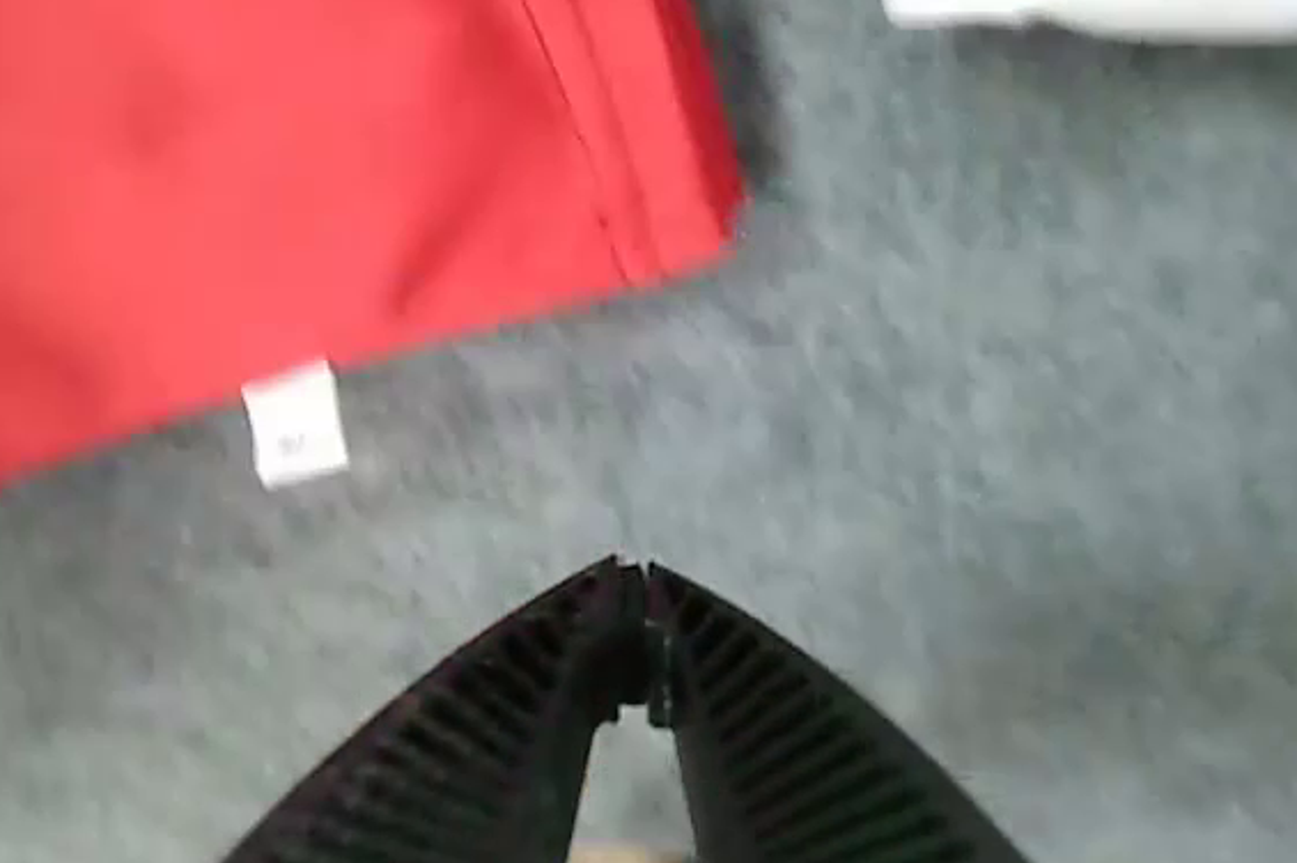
<question>Can you estimate how wide the small white tag actually is? Give it in centimeters.</question>
<answer>1.8 centimetres</answer>
<question>Depth to the small white tag, please. Give it in centimeters.</question>
<answer>19.2 centimetres</answer>
<question>Compute the depth of the folded red shirt in camera coordinates. Give it in centimeters.</question>
<answer>16.8 centimetres</answer>
<question>What's the z-distance of the grey counter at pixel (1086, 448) from the camera? Give it in centimeters.</question>
<answer>18.3 centimetres</answer>
